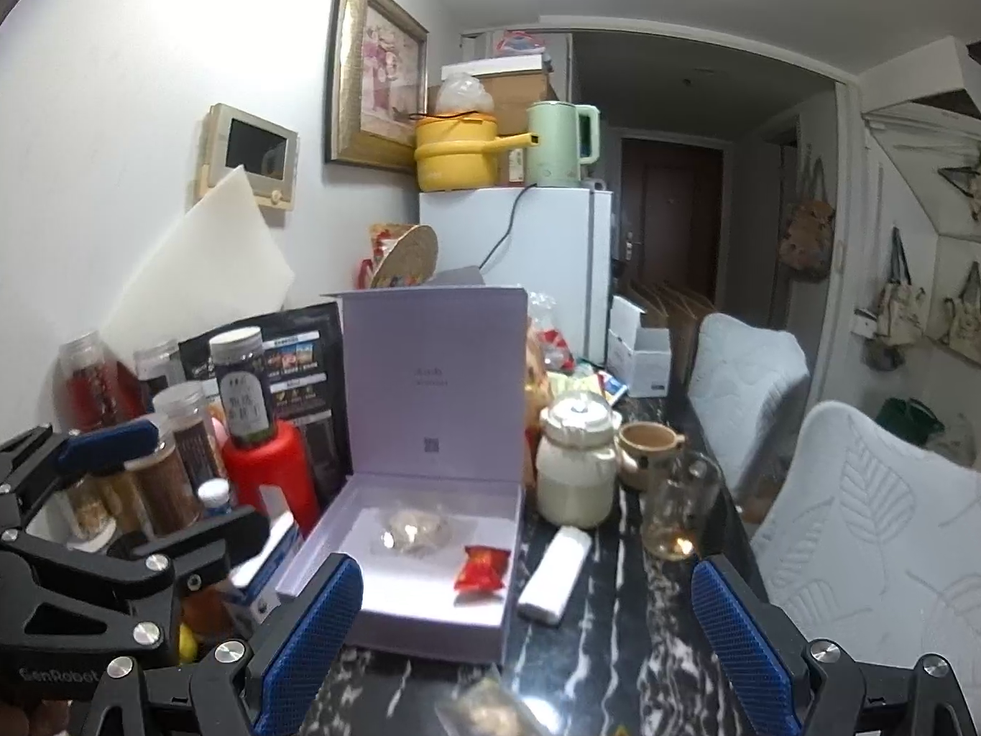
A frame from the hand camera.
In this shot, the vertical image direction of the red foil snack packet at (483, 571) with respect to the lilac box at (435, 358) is down.
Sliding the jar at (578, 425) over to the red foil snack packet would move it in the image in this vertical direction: down.
